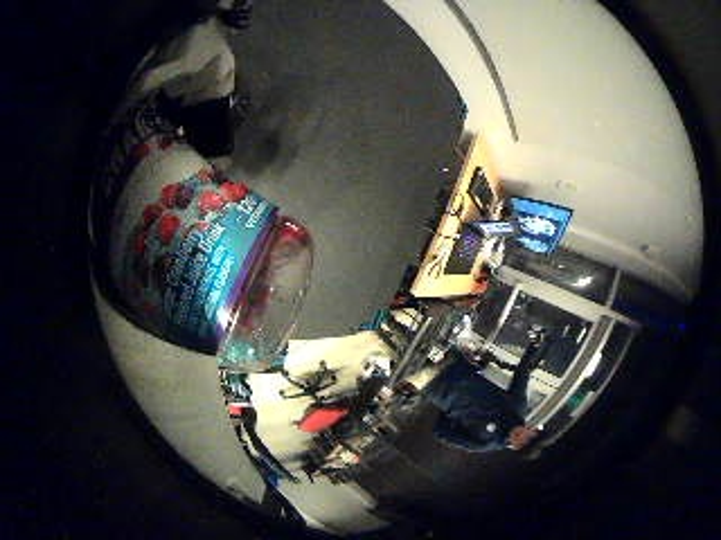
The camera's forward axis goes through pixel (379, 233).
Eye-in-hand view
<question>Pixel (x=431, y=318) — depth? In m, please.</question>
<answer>0.683 metres</answer>
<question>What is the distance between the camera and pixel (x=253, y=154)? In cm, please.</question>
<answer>20.2 centimetres</answer>
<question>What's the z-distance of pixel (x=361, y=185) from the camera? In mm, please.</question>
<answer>343 millimetres</answer>
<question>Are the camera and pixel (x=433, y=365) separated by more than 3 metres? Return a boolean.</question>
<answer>False</answer>
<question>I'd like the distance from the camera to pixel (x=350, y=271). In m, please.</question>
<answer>0.378 metres</answer>
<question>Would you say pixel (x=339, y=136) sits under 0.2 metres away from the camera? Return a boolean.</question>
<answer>False</answer>
